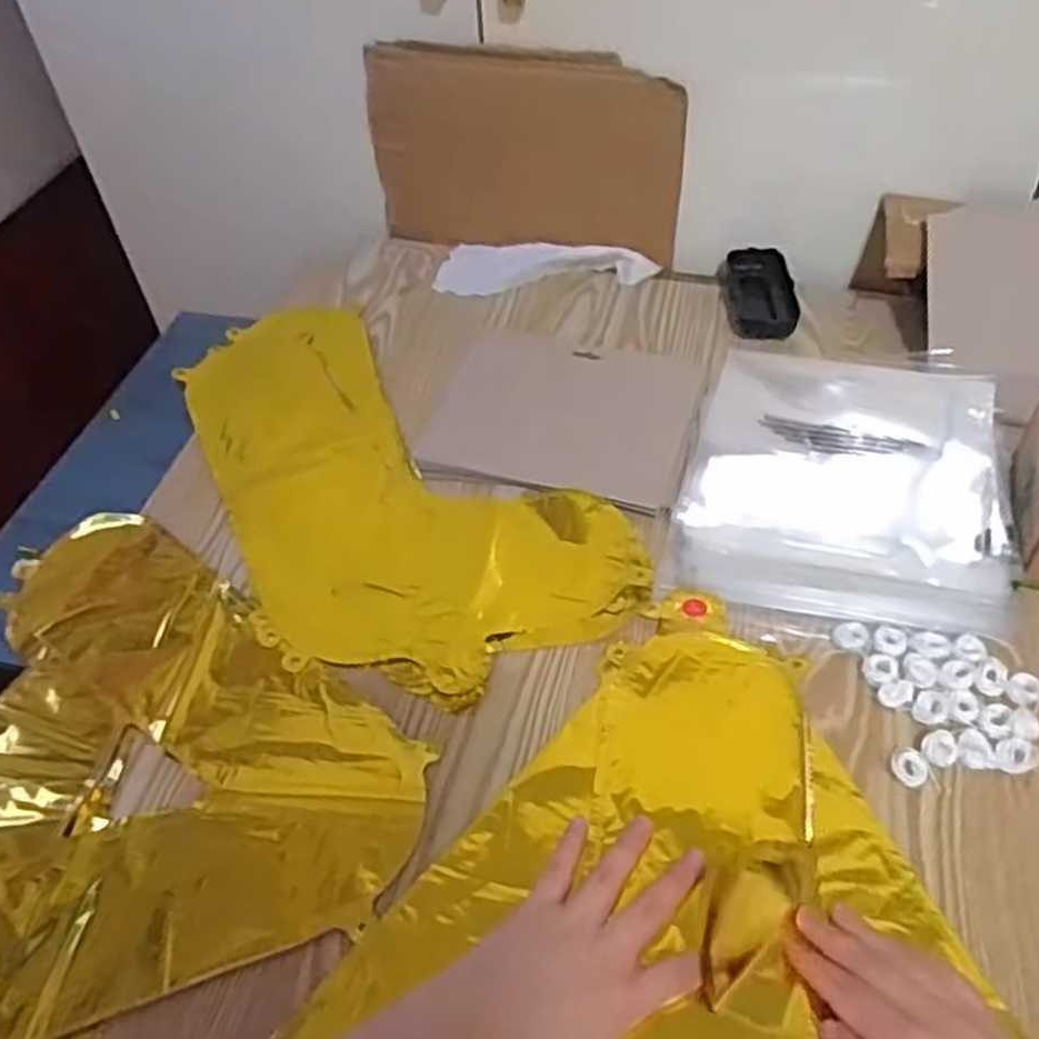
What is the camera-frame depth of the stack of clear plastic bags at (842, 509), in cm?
63.7
